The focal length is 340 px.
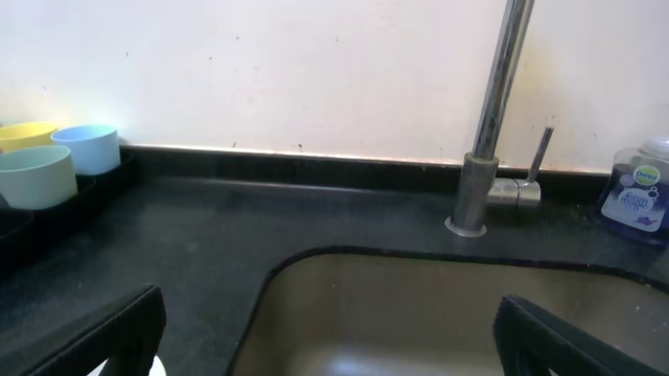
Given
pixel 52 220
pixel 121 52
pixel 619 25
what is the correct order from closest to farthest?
pixel 52 220 < pixel 619 25 < pixel 121 52

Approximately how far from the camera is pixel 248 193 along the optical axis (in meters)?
0.48

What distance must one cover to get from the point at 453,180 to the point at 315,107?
21.7 cm

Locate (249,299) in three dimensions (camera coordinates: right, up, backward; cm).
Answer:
(-7.4, -9.6, -30.5)

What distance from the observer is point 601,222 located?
1.412 ft

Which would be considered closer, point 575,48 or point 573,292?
point 573,292

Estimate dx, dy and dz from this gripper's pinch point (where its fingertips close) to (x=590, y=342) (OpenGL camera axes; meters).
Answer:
(0.050, 0.001, 0.032)

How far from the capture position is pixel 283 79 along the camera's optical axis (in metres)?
0.46

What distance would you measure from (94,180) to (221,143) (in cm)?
16.6

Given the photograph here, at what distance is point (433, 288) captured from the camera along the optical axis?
0.38 meters

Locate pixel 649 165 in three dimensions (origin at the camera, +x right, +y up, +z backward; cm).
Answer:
(35.8, 2.9, -38.5)

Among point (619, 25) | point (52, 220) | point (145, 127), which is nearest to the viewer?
point (52, 220)

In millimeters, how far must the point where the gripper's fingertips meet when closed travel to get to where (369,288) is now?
292

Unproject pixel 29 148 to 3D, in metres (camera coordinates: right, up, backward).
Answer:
(-0.350, 0.049, -0.393)

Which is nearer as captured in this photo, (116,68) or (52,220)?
(52,220)

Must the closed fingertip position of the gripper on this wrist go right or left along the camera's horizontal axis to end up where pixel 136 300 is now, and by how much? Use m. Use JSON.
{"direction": "left", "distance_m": 0.049}

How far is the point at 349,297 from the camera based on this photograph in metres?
0.39

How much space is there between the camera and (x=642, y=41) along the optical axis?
0.40 m

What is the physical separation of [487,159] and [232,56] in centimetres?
34.1

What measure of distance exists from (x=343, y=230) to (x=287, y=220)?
0.07 metres

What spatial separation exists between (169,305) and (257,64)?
1.022ft

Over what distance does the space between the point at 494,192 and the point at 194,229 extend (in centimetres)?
34.7

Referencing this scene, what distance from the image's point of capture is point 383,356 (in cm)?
38.8

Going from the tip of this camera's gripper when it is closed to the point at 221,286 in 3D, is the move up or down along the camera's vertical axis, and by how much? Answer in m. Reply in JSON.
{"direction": "down", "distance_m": 0.058}

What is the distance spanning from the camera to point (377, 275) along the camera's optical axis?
0.37 m

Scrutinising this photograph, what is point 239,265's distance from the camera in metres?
0.35

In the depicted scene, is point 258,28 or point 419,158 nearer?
point 258,28
